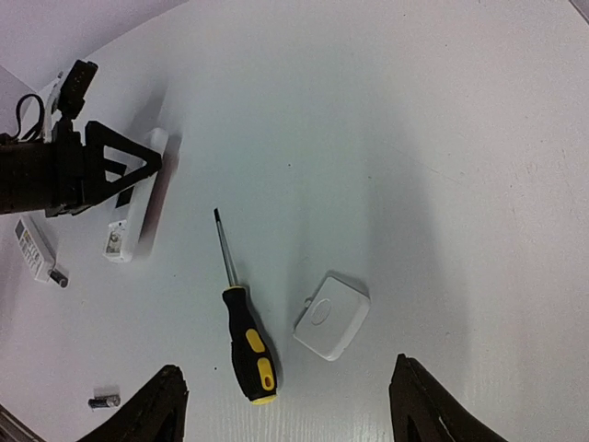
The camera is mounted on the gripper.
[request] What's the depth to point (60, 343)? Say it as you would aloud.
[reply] twenty-eight centimetres
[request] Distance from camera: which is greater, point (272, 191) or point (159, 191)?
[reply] point (159, 191)
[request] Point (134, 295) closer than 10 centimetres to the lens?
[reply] nope
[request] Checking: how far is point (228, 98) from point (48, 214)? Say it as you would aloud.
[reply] twenty-two centimetres
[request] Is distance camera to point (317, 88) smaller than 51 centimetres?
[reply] yep
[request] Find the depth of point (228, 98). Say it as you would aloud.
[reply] thirty-one centimetres
